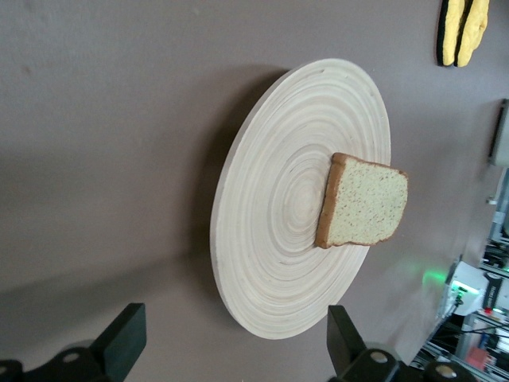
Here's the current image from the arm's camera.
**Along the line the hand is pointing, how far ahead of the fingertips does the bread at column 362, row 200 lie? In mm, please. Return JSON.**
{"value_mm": 229}

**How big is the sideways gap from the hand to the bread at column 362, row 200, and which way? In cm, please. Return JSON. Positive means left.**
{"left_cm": -14.3}

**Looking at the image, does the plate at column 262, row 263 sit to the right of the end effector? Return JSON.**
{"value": true}

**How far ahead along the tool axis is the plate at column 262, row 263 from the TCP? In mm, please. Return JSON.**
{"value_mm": 148}

